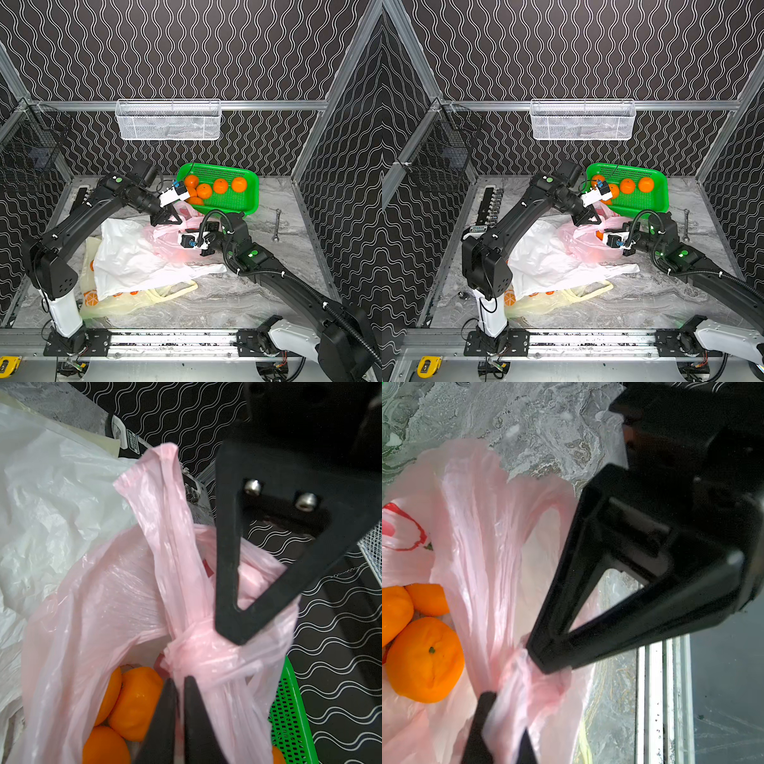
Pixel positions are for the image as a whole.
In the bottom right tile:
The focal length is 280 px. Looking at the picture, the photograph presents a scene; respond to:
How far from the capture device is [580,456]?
18.37 inches

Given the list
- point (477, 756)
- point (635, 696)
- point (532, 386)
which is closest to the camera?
point (477, 756)

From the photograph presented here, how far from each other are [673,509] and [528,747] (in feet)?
0.292

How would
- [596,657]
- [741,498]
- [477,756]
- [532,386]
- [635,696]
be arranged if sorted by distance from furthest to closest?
[532,386] → [635,696] → [596,657] → [741,498] → [477,756]

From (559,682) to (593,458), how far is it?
16.64 inches

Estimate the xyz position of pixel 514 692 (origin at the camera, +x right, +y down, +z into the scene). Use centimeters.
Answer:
(-2.0, 3.7, 9.2)

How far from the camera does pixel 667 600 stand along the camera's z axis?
107mm

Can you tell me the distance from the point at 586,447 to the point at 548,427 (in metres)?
0.073

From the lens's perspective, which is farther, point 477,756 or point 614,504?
point 614,504

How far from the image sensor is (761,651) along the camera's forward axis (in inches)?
21.37

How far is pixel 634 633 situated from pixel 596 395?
523mm

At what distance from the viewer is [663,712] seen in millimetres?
428

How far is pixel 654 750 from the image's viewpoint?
0.408 meters

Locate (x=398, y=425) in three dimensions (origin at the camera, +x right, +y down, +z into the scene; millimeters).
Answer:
(-233, -187, 320)

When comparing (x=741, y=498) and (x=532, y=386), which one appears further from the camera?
(x=532, y=386)

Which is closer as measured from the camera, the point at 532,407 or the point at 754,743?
the point at 532,407

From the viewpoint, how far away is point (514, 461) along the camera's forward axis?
399mm

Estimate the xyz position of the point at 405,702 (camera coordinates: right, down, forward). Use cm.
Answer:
(-16.8, 12.4, 25.7)

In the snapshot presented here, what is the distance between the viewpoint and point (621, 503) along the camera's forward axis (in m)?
0.121

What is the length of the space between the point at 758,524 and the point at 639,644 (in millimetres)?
54

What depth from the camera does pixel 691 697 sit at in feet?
1.495

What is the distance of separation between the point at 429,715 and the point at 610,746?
0.228 m

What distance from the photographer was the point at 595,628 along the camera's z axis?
0.376ft
